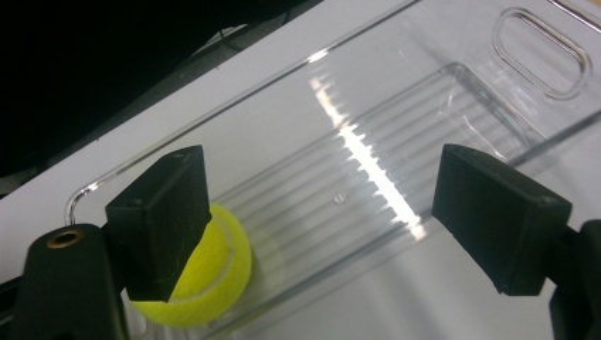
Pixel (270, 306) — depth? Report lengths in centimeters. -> The camera is 18.6 cm from pixel (270, 306).
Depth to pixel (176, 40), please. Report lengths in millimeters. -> 933 mm, roughly.
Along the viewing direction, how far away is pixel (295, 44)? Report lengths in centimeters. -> 27.0 cm or so.
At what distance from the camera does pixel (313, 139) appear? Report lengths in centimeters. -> It's roughly 22.6 cm from the lens.
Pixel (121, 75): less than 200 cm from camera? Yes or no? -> yes
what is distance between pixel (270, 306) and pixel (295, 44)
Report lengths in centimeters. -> ~21.1 cm
